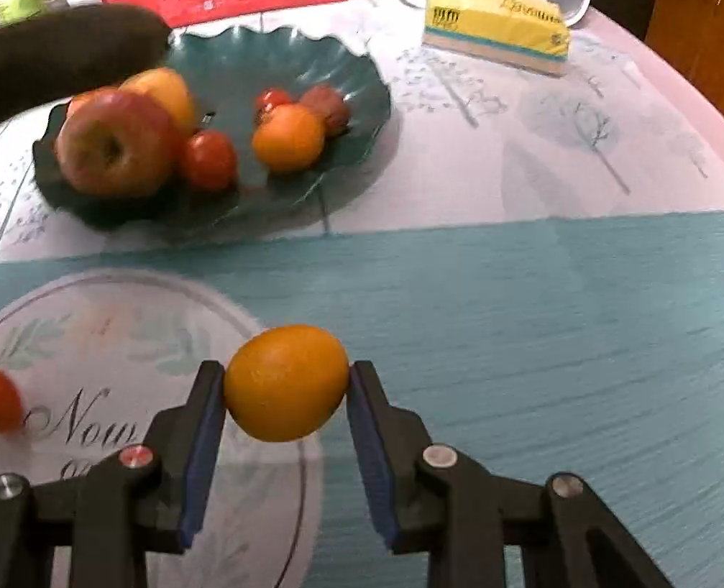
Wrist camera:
Q: How far does the teal-and-white tablecloth at 572,296 lie from the point of view of this shot in cm? Number only.
A: 20.6
Q: Is the reddish fruit at 328,107 in front of the point at 297,83, as seen from the camera? Return a boolean.
A: True
Q: which is nearer, the point at 42,354 or the green dish at 360,95
A: point at 42,354
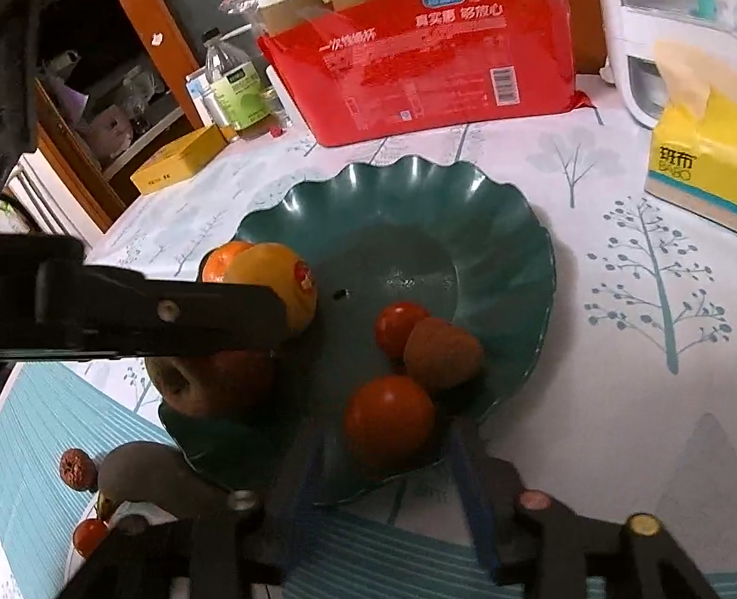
Q: How far does the red date at 77,468 lie from the point of view of this shot in cm? Number only.
A: 19.0
Q: Is the brown lychee at 442,352 in front of the small cherry tomato at 398,327, as seen from the camera? Return a boolean.
A: True
Q: which is nearer, the dark green scalloped plate at 510,248 or the larger tomato at 390,414
A: larger tomato
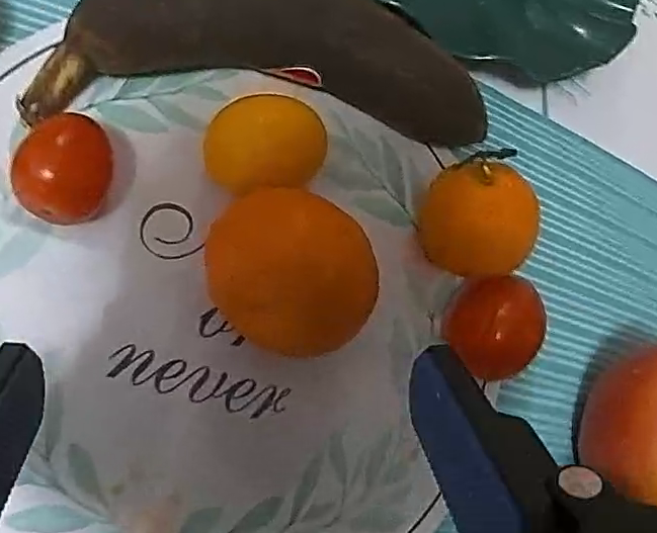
Q: How far does the yellow citrus at 264,141 lie from the point of view of this shot in cm? Number only.
A: 16.3
Q: Is the white round mat at 61,532 in front of the point at 389,346, as seen from the camera? Return a boolean.
A: True
Q: which is nearer, the large orange at 291,271 or the point at 218,335
A: large orange at 291,271
